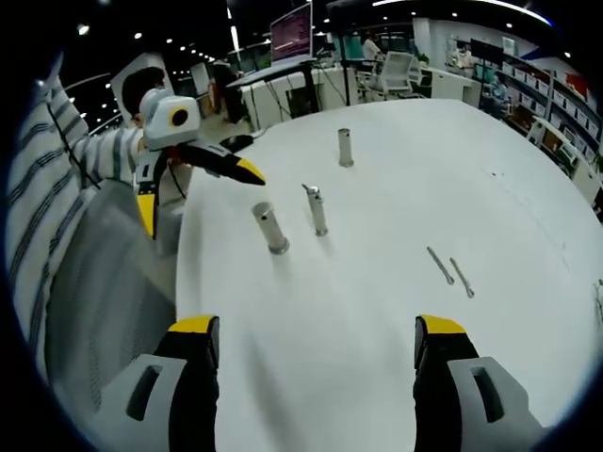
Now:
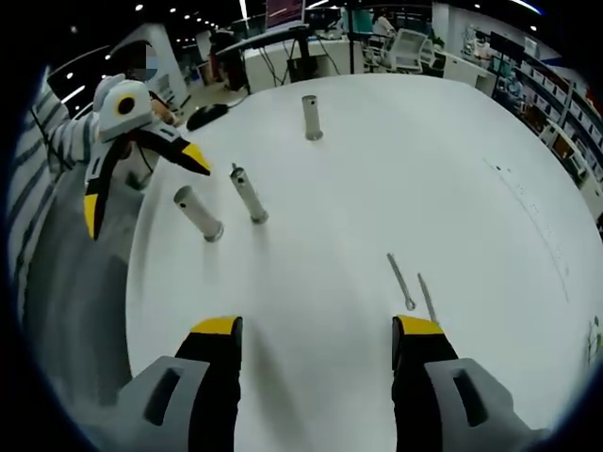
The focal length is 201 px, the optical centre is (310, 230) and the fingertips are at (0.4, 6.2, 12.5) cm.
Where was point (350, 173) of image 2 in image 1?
[384, 191]
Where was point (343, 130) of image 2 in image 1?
[367, 156]
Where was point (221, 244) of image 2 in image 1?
[292, 254]
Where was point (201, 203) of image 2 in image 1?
[275, 218]
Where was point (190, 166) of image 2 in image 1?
[245, 178]
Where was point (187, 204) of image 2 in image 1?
[267, 217]
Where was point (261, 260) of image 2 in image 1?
[334, 265]
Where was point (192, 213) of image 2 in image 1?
[268, 226]
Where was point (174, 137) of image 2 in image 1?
[225, 152]
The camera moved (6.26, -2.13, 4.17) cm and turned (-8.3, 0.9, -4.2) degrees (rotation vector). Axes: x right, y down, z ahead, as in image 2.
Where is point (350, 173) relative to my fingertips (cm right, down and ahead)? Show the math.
Match in image 1: (384, 191)
Lens distortion: too large to triangulate
Depth by eye ≈ 22.1 cm
Right of the camera ≈ 4.6 cm
Down from the camera ≈ -6.6 cm
From the fingertips = (right, down, depth) − fingertips = (4.6, -6.6, 22.1) − (0.4, 6.2, 12.5) = (4.2, -12.8, 9.6) cm
Between the fingers? no
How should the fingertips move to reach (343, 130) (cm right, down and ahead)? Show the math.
Match in image 1: (367, 156)
Lens distortion: too large to triangulate
Depth by eye ≈ 27.4 cm
Right of the camera ≈ 5.0 cm
Down from the camera ≈ -15.2 cm
From the fingertips = (right, down, depth) − fingertips = (5.0, -15.2, 27.4) − (0.4, 6.2, 12.5) = (4.6, -21.4, 14.9) cm
Between the fingers? no
